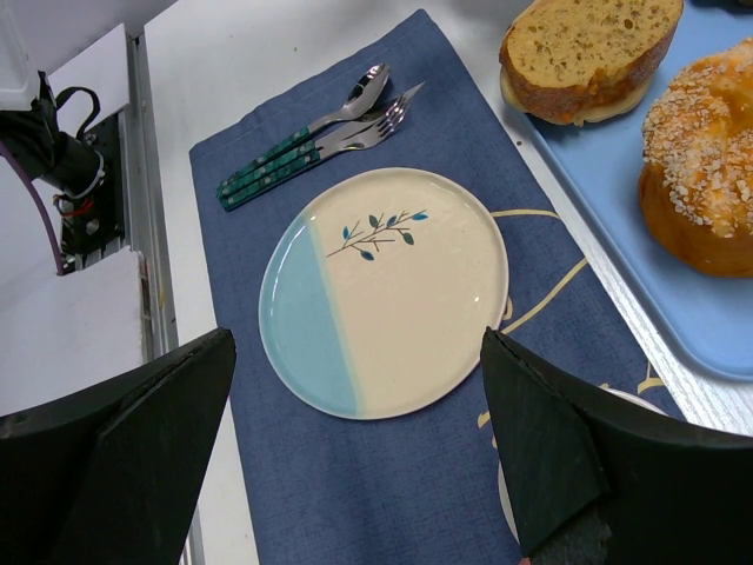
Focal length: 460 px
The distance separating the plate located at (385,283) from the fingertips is 0.218 metres.
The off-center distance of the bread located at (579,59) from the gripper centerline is 0.143 metres to the right.
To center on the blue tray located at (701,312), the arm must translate right.
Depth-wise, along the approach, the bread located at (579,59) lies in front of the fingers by 0.238 metres.
